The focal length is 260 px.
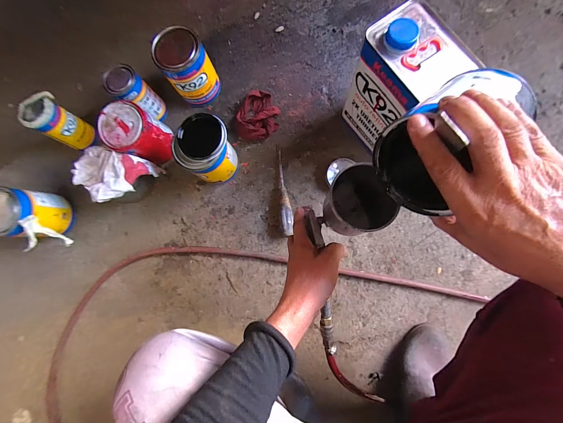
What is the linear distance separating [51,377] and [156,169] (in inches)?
22.24

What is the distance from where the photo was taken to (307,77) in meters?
0.663

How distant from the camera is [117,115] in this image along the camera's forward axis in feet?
1.812

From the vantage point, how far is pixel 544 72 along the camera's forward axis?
61.6cm

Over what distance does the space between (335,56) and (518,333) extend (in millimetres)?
654

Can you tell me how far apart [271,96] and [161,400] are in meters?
0.620

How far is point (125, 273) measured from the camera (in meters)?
0.654

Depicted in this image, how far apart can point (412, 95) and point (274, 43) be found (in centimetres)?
45.5

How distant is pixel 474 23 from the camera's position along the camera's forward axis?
0.652m

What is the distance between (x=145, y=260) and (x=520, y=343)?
0.701 m

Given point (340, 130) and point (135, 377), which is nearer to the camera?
point (135, 377)

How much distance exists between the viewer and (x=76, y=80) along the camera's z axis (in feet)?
2.767

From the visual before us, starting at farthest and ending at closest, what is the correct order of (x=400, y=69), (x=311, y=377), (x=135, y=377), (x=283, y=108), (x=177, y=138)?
(x=283, y=108) > (x=311, y=377) > (x=177, y=138) > (x=400, y=69) > (x=135, y=377)

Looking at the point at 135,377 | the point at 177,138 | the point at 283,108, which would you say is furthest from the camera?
the point at 283,108

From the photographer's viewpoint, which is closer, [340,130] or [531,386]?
[531,386]

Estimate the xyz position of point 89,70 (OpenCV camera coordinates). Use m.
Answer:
(-0.619, -0.452, 0.852)

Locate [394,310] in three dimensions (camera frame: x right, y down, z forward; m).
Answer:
(0.250, 0.219, 0.585)

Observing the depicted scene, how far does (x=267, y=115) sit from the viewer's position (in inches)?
24.68

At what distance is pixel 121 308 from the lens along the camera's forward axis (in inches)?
25.81

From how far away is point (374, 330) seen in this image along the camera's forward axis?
23.08 inches

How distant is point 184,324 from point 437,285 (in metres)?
0.584

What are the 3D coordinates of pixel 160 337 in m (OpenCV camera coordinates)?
(-0.145, 0.151, 0.317)

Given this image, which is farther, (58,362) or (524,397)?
(58,362)
